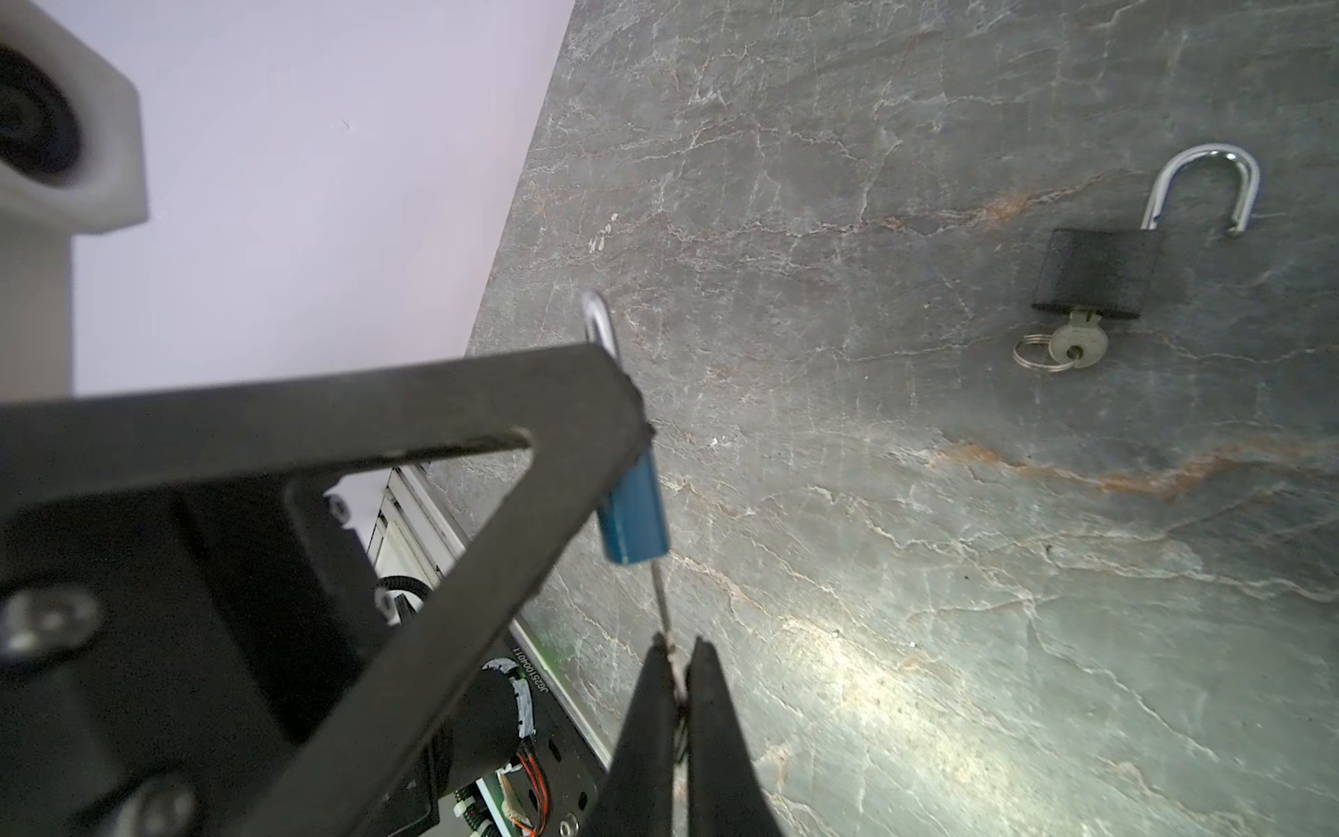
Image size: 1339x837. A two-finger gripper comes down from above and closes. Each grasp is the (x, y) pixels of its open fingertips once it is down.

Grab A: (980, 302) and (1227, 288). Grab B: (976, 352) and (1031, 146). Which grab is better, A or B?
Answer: A

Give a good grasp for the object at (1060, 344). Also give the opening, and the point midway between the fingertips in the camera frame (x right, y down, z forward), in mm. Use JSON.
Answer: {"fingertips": [[1003, 295], [1181, 319]], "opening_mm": 53, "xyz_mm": [155, -34, 179]}

